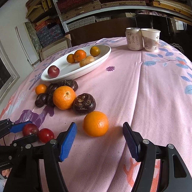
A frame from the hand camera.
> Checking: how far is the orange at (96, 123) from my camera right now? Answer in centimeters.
11.0 cm.
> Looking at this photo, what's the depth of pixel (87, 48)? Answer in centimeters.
Pixel (87, 48) sits about 36.1 cm away.
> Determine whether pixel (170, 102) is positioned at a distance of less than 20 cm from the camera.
yes
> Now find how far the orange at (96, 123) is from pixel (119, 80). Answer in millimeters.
Straight line: 121 mm.
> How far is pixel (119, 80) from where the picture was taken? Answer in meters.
The depth is 0.195 m.
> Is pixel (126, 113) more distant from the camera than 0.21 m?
no
